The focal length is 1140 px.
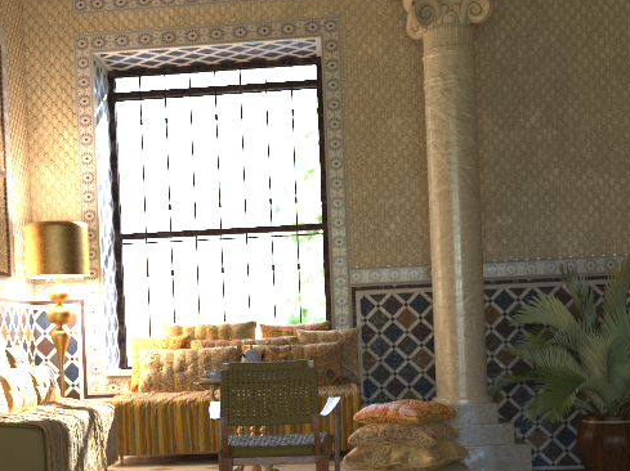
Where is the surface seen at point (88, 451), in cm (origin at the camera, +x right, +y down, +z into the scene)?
(-212, 202, 1046)

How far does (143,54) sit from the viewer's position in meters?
14.4

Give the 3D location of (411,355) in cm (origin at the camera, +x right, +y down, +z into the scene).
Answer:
(116, 145, 1378)

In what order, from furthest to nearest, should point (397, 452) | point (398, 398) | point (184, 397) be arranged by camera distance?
point (398, 398)
point (184, 397)
point (397, 452)

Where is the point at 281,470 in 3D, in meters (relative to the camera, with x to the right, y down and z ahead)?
(-0.33, 2.40, 11.51)

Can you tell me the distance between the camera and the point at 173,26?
14207 millimetres

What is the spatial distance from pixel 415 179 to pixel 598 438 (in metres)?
3.79

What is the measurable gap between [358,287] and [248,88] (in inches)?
124

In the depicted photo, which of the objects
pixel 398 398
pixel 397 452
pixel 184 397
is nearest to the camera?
pixel 397 452

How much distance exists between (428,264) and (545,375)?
8.68 feet

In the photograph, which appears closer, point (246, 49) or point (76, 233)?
point (76, 233)

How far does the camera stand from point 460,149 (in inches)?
514

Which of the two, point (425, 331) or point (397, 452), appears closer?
point (397, 452)

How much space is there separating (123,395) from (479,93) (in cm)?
554

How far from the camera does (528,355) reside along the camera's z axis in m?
12.4

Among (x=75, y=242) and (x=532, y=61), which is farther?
(x=532, y=61)

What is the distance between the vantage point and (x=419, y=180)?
13970 millimetres

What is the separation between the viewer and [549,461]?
44.7 feet

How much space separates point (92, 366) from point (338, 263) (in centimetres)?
328

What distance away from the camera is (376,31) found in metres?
14.1

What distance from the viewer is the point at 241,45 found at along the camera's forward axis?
14.3 m

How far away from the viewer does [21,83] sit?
14.0 metres

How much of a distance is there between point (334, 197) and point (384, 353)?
1.98 meters
